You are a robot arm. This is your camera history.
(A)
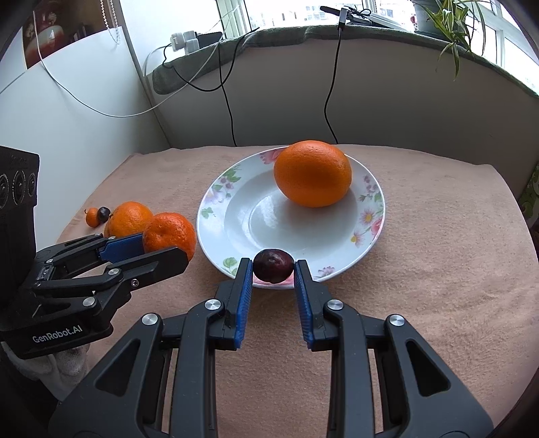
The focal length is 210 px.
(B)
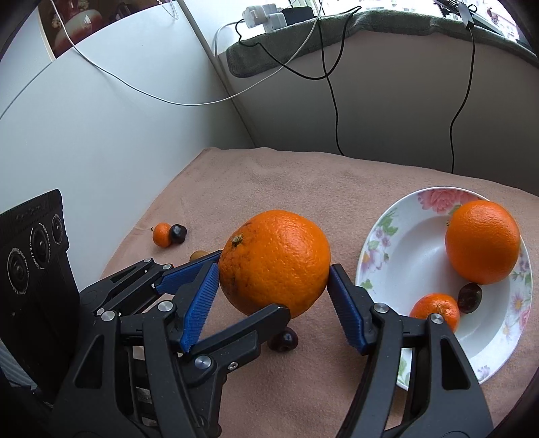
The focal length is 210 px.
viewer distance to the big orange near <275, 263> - 9.8 centimeters
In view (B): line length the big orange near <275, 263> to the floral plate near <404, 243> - 12.3 centimeters
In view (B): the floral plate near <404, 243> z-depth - 15.0 centimeters
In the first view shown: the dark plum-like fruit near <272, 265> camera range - 11.5 centimeters
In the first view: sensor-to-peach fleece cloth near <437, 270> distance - 13.5 centimeters
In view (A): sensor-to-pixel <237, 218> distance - 21.1 centimeters
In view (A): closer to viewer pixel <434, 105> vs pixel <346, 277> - pixel <346, 277>
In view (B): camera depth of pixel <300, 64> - 30.3 centimeters
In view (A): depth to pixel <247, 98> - 39.8 centimeters
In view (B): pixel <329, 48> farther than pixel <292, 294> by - 15.7 centimeters
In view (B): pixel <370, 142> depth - 35.4 centimeters
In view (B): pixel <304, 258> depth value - 10.1 centimeters
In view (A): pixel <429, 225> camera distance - 16.7 centimeters
